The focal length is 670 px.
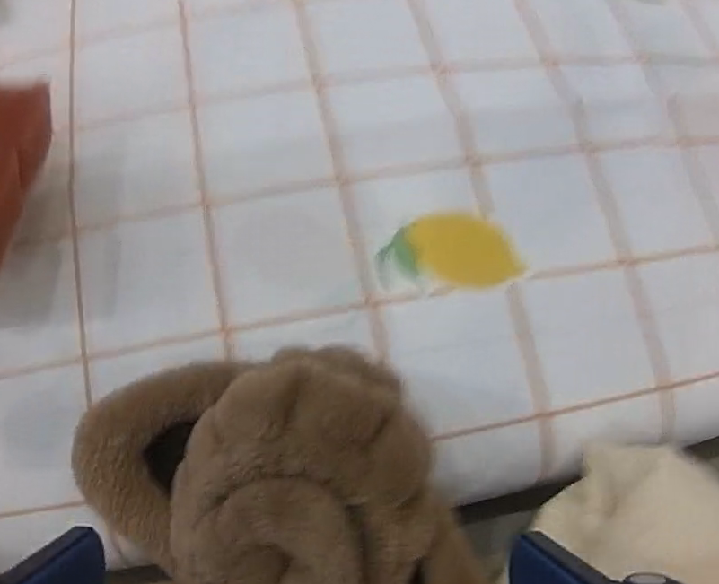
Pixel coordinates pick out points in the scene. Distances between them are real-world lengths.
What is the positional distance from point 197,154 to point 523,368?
13.3cm

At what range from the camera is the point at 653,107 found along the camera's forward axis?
0.827 ft

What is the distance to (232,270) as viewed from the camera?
0.217 metres

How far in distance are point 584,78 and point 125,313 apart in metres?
0.197

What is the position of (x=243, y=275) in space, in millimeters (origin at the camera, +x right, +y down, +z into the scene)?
(-37, -6, 217)

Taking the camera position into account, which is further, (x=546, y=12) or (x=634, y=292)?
(x=546, y=12)

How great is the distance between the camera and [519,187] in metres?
0.234

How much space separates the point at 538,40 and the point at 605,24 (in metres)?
0.038

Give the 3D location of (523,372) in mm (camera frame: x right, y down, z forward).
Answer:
(53, 25, 212)

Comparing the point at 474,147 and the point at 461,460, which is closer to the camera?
the point at 461,460

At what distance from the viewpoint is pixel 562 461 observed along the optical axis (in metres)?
0.208

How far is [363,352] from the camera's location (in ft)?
0.688

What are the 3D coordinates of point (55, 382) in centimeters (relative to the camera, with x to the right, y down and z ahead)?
(-9.9, 2.8, 20.2)

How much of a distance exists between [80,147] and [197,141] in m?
0.045

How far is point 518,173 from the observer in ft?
0.772

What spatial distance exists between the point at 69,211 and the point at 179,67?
70 millimetres

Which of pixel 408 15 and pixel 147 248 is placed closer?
pixel 147 248

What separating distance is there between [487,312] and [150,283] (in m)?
0.111

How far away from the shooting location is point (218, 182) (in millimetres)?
227

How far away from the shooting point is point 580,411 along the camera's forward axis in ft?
0.691

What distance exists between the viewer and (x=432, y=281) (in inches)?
8.65
